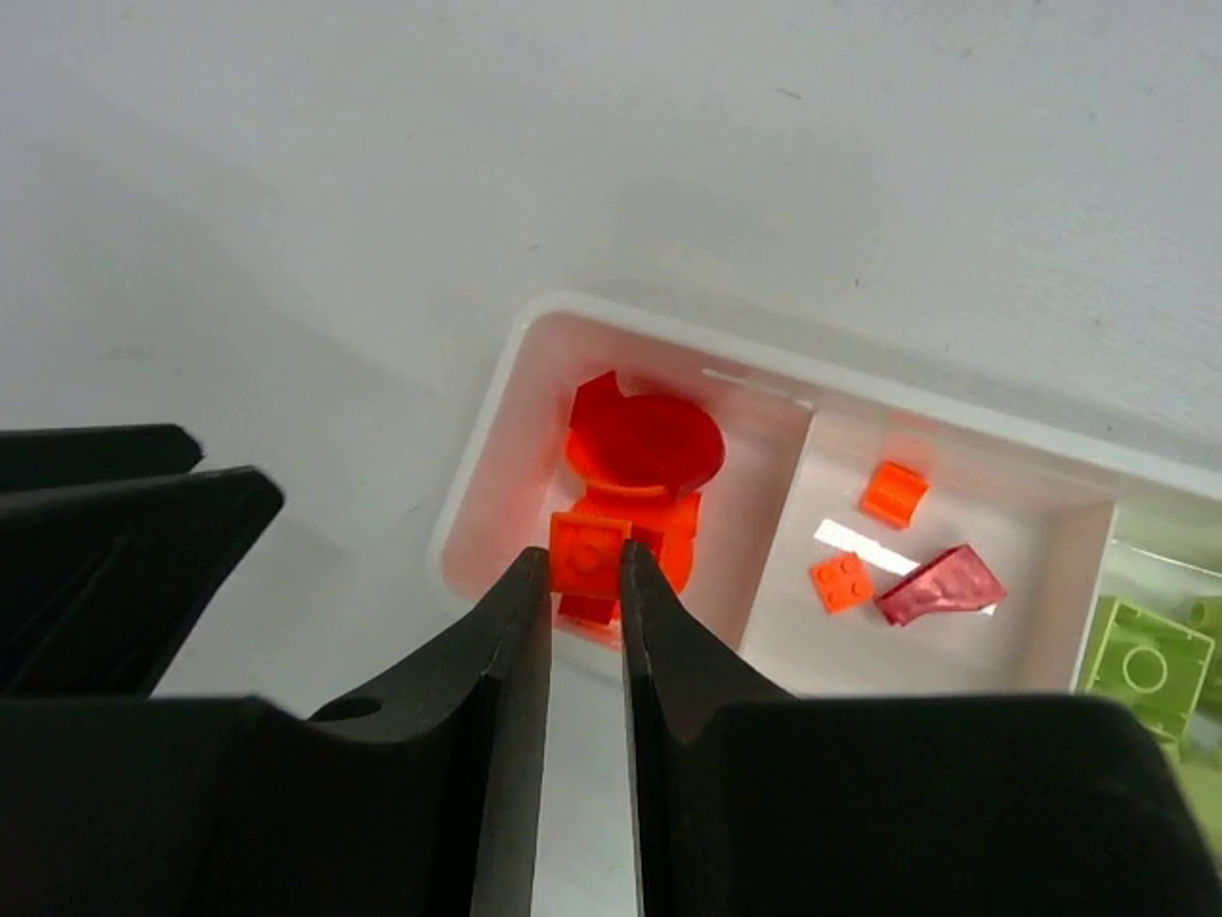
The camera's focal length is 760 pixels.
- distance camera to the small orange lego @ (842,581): 25 cm
